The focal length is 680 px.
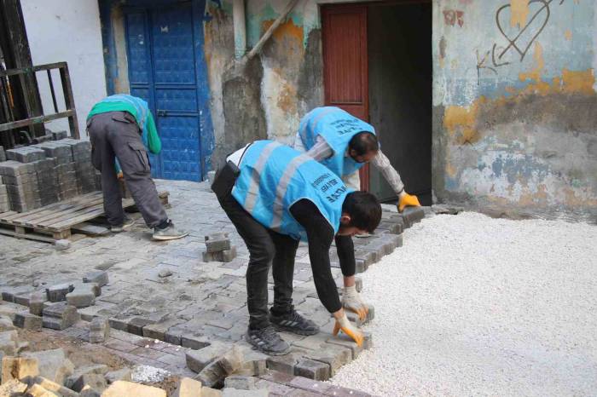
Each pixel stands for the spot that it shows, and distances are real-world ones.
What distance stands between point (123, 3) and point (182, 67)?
4.57 feet

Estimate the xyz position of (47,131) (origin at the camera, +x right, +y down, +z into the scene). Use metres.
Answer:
(-3.37, -0.90, 9.15)

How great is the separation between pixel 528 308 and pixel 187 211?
4.66m

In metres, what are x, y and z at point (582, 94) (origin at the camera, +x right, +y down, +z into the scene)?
(2.83, -1.04, 6.78)

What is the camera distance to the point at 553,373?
13.5 feet

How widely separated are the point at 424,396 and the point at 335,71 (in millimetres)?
5382

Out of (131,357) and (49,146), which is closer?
(131,357)

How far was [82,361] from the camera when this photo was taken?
4469 millimetres

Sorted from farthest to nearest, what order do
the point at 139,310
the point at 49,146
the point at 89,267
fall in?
the point at 49,146
the point at 89,267
the point at 139,310

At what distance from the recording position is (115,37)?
34.0 ft

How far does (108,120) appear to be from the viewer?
7250mm

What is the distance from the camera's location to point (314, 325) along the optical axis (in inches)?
184

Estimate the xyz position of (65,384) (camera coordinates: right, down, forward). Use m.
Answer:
(-1.33, 1.07, 3.90)

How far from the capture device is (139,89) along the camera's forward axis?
10289 millimetres

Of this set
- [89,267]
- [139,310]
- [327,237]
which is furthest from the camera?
[89,267]

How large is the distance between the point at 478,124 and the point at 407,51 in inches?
101

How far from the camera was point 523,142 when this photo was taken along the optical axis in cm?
721

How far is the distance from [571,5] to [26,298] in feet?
18.8

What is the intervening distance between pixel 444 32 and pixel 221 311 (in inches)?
163

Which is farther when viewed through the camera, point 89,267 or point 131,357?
point 89,267

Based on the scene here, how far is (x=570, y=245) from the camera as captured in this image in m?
6.39

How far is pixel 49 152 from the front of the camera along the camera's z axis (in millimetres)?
7914

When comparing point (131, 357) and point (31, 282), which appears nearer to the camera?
point (131, 357)
